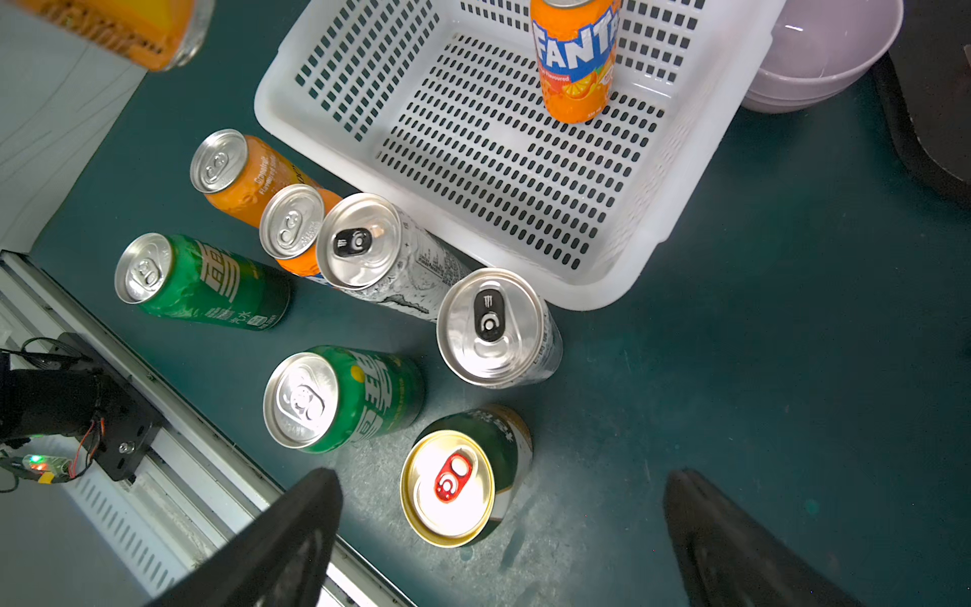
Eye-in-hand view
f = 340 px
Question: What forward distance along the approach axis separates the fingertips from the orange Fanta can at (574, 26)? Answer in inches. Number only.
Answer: 9.0

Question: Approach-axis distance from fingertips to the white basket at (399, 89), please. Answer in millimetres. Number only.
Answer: 367

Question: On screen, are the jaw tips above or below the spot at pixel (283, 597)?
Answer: above

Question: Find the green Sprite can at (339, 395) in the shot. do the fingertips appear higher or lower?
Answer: lower

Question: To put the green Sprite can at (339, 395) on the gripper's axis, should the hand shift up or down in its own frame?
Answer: down

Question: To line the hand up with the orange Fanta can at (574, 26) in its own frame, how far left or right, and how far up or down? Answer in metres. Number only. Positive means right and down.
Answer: [0.053, -0.140]

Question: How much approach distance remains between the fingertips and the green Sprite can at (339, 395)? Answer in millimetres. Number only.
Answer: 99

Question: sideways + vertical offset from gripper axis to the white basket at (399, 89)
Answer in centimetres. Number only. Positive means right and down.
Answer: [-10.8, -11.1]

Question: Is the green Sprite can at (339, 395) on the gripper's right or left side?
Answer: left

